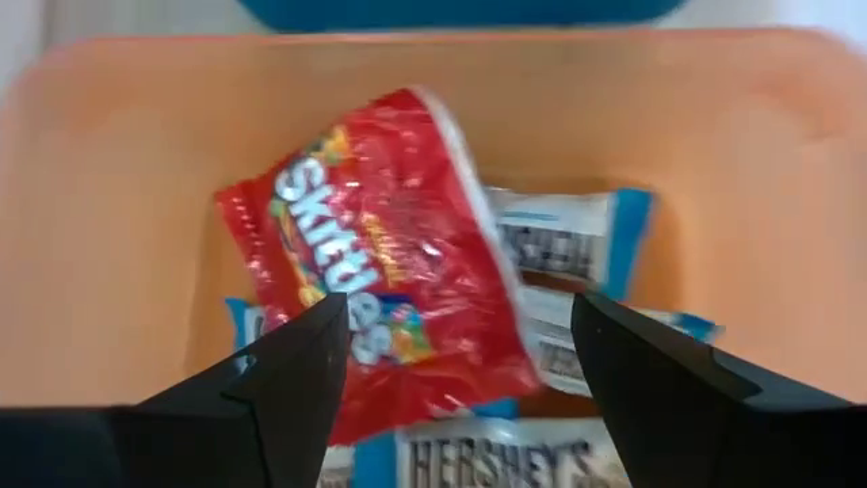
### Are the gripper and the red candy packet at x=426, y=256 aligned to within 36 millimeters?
yep

